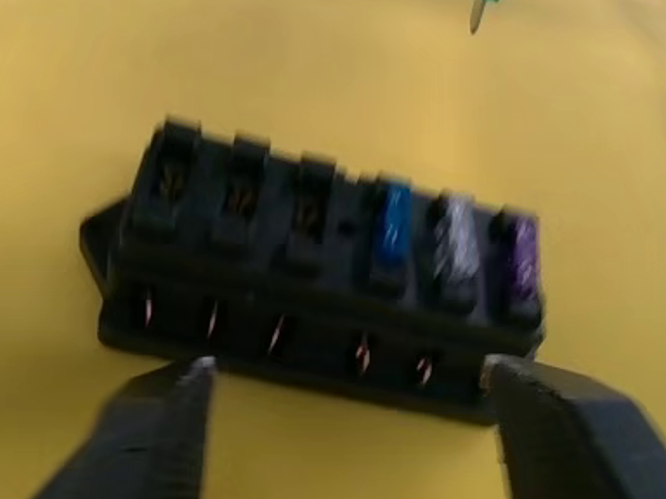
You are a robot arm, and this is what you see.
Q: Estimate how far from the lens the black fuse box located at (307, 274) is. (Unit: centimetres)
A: approx. 13.6cm
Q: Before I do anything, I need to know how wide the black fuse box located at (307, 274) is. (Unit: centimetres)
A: approx. 4.9cm
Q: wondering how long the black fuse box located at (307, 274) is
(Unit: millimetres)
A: approx. 100mm
